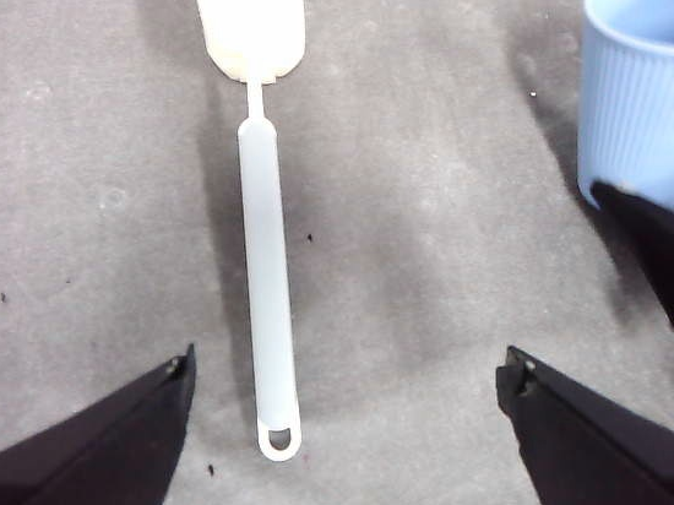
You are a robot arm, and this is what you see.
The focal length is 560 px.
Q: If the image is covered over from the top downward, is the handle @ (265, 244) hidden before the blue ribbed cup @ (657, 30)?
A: no
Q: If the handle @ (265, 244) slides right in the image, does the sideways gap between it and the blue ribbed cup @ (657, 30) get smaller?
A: yes
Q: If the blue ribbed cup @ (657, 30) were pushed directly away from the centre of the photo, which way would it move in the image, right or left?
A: right
